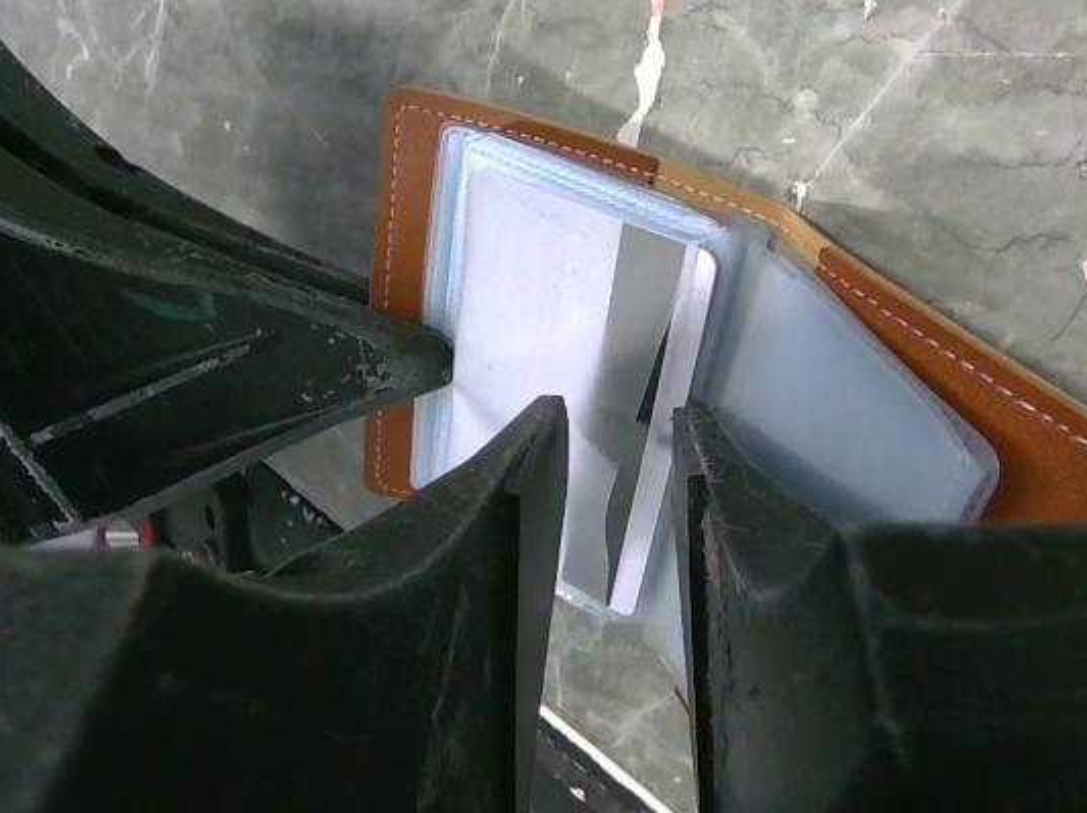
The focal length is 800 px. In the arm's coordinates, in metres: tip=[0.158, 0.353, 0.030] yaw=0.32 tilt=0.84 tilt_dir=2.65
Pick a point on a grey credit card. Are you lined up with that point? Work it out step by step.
Grey credit card: at (659, 375)
Going straight down, the gripper lands at: (640, 404)
Offset right in the picture ~ 0.005 m
Offset up in the picture ~ 0.007 m
Picture right, in the arm's axes = (cos(yaw), sin(yaw)) = (cos(0.32), sin(0.32)) = (0.949, 0.315)
Picture up, in the arm's axes = (-sin(yaw), cos(yaw)) = (-0.315, 0.949)
Move = offset right * picture right + offset up * picture up = 0.005 * (0.949, 0.315) + 0.007 * (-0.315, 0.949) = (0.003, 0.008) m
New position = tip + move = (0.158, 0.353) + (0.003, 0.008) = (0.161, 0.361) m
Length of the move = sqrt(0.003**2 + 0.008**2) = 0.009 m
Lined up (within 0.02 m)? 0.009 < 0.02, so yes
